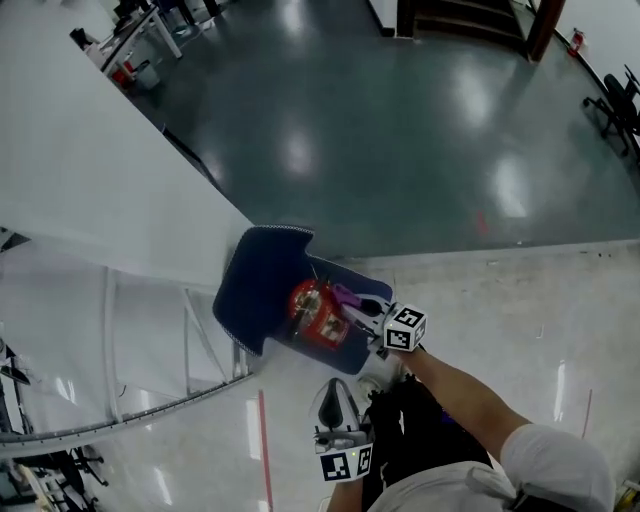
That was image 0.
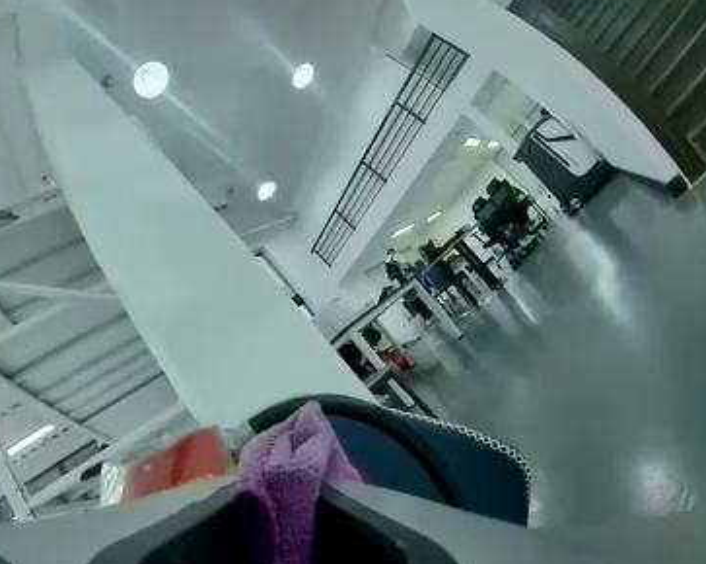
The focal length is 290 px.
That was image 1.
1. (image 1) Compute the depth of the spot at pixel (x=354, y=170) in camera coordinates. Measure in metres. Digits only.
6.4
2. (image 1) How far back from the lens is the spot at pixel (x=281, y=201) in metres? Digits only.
7.4
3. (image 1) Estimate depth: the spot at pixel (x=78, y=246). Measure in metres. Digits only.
0.9
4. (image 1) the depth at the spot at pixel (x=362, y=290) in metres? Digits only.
7.7
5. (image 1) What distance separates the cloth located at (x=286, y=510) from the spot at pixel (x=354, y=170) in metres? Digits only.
6.8
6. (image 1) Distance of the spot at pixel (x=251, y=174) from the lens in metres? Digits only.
6.1
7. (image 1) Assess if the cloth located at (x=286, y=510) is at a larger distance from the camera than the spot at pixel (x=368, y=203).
no
